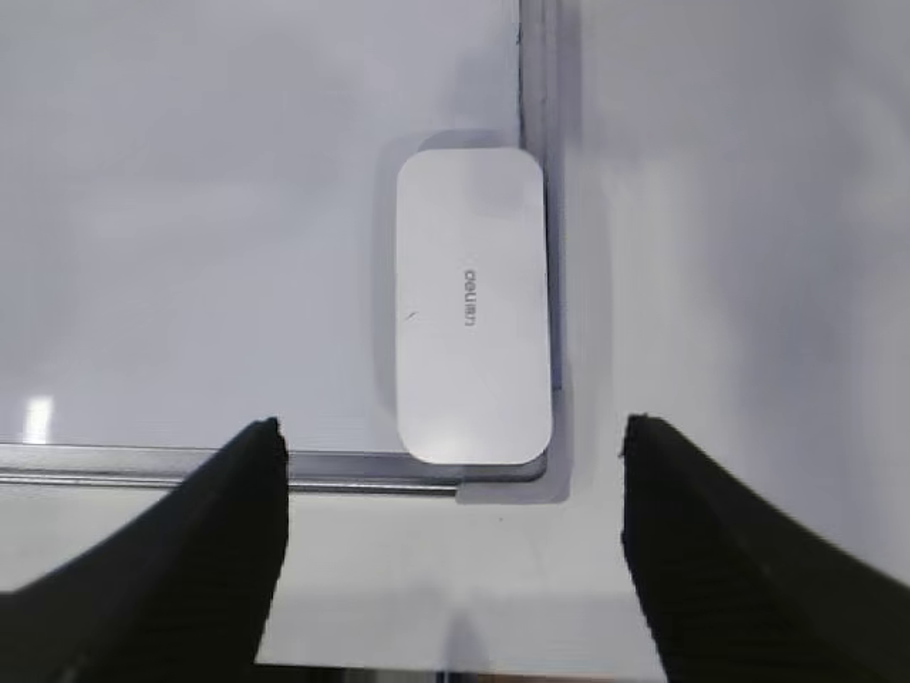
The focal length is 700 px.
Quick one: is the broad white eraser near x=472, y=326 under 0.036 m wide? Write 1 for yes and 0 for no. 0
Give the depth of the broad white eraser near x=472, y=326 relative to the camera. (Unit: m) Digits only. 0.276
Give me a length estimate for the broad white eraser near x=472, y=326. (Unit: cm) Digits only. 13.1
